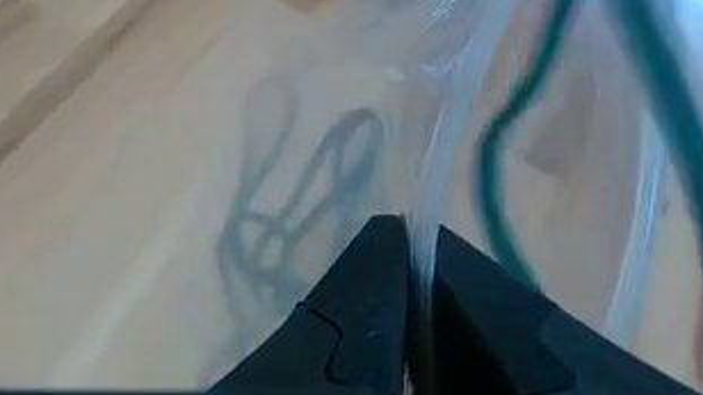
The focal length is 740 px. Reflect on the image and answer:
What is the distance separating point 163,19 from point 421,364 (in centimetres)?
28.3

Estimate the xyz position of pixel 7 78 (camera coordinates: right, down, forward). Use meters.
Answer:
(-0.142, -0.049, 0.294)

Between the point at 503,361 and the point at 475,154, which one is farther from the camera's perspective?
the point at 475,154

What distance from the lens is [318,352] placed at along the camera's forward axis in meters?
0.067

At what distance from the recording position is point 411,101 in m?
0.338

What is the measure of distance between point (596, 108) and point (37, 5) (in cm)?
26.8

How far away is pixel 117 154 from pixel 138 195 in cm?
2.1

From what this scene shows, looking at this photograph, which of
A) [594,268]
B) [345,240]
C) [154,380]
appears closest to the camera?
[154,380]

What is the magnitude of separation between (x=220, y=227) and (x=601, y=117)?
19.5 centimetres

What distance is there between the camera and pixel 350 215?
0.974 feet

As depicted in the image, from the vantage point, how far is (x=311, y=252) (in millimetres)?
284

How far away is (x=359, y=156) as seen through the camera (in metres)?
0.314

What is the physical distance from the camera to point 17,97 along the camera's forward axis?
0.290m

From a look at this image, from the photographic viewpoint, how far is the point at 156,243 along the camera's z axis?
0.271 metres

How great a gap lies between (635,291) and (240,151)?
0.170m

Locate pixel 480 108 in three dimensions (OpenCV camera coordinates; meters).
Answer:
(0.060, -0.042, 0.347)

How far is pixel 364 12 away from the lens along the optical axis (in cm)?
36.5

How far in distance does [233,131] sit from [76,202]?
70mm

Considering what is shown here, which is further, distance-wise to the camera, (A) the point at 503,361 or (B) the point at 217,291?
(B) the point at 217,291

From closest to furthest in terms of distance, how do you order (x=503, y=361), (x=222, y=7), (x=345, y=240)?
(x=503, y=361) → (x=345, y=240) → (x=222, y=7)

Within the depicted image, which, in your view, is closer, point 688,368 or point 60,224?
point 60,224

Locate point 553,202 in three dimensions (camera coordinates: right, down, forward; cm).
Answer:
(8.7, 0.1, 32.5)

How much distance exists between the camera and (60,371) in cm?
23.9
